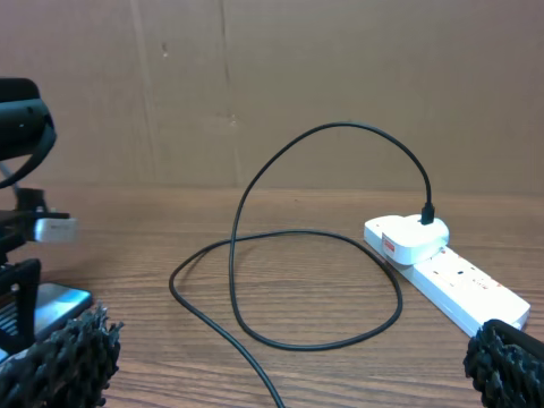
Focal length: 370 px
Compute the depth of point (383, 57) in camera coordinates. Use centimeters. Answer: 53 centimeters
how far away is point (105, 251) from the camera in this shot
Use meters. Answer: 0.49 meters
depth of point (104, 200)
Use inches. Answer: 25 inches
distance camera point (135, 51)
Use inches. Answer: 23 inches
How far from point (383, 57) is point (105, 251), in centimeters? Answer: 47 centimeters
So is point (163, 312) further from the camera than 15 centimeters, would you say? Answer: yes
